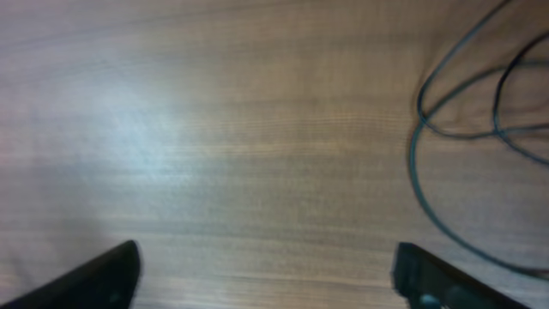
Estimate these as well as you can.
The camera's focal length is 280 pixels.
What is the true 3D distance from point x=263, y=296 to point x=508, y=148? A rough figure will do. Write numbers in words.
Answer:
Twenty-six centimetres
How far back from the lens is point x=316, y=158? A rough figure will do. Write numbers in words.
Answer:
Twenty-seven centimetres
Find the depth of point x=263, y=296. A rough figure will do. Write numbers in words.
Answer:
Twenty-eight centimetres
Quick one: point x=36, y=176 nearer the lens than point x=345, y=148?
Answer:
Nope
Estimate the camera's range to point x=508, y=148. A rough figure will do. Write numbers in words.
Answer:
Twenty-four centimetres
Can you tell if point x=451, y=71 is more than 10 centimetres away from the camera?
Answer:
Yep
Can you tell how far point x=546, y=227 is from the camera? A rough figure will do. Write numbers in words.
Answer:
Twenty-three centimetres
